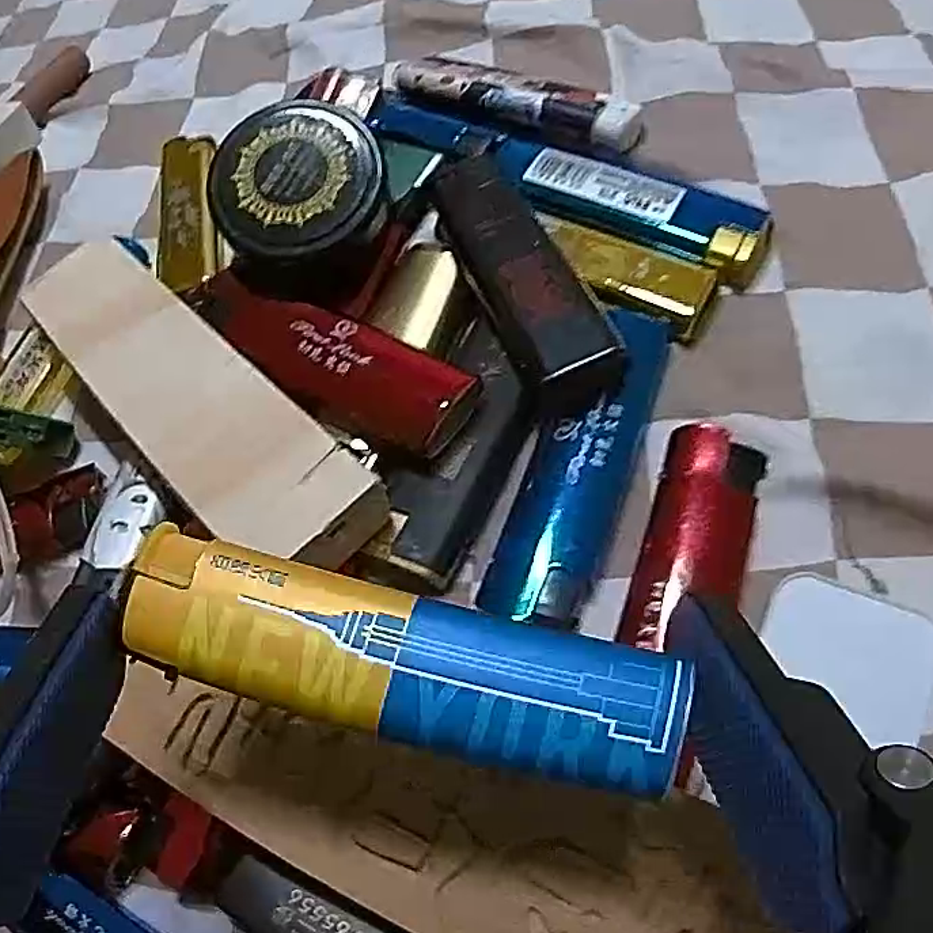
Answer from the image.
Operator: In a mirrored copy of the camera image, which side of the wooden block located at <242, 456> would the white tag located at <566, 174> appear on: left or right?
Robot: Left.
Operator: With pixel rows counted downward from the top edge, which has the larger row number, the white tag located at <566, 174> or the wooden block located at <242, 456>?
Robot: The wooden block.
Operator: After a left-right flip of the image, is the wooden block located at <242, 456> to the left or right of the white tag located at <566, 174>?
Robot: Right.
